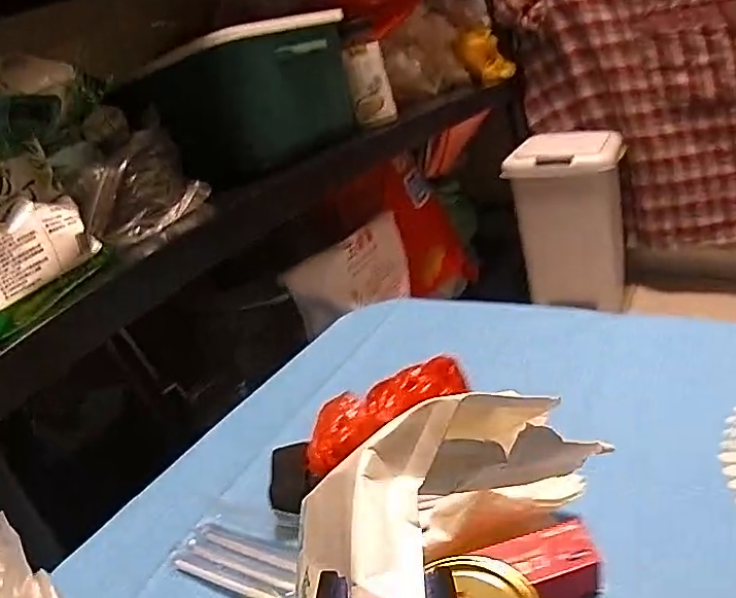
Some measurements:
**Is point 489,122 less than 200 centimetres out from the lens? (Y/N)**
Y

